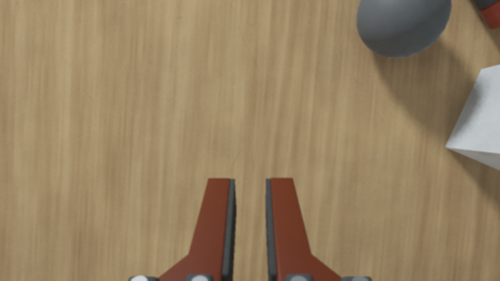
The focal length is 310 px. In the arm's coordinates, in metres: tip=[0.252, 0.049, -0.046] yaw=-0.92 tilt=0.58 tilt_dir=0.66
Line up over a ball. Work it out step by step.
Ball: pixel (401, 25)
Where the gripper would land: (252, 174)
Error right in the picture ~ 0.061 m
Error up in the picture ~ 0.065 m
Picture right, in the arm's axes = (cos(yaw), sin(yaw)) = (cos(-0.92), sin(-0.92)) = (0.606, -0.796)
Picture up, in the arm's axes = (-sin(yaw), cos(yaw)) = (0.796, 0.606)
Move = error right * picture right + error up * picture up = 0.061 * (0.606, -0.796) + 0.065 * (0.796, 0.606) = (0.089, -0.009) m
Goal = tip + move = (0.252, 0.049) + (0.089, -0.009) = (0.341, 0.040) m
Distance to move = sqrt(0.089**2 + (-0.009)**2) = 0.089 m
Lined up already (within 0.02 m)? 0.089 >= 0.02, so no
